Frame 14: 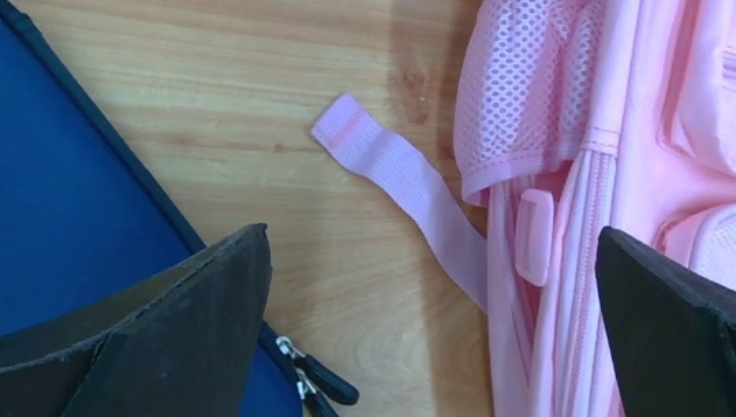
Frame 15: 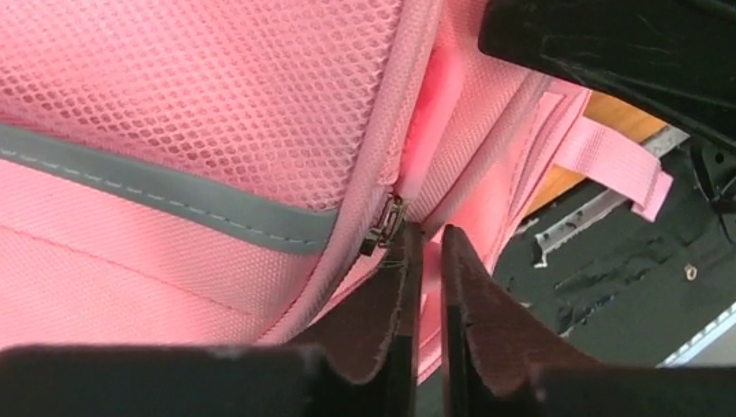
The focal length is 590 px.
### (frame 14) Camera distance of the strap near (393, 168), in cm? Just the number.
25.9

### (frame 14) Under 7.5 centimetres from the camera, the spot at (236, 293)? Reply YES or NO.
NO

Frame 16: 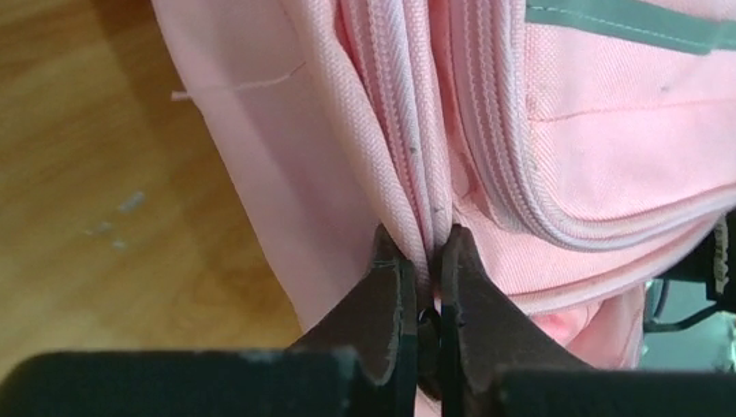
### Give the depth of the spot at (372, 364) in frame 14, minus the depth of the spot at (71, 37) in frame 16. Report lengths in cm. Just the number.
7.2

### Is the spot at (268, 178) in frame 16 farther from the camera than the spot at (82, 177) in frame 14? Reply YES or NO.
NO

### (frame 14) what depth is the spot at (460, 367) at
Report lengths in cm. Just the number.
26.2

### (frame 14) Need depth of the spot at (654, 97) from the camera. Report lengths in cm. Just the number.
20.1

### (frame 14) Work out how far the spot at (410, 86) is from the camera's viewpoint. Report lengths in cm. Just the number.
27.2

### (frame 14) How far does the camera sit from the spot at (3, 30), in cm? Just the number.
18.8

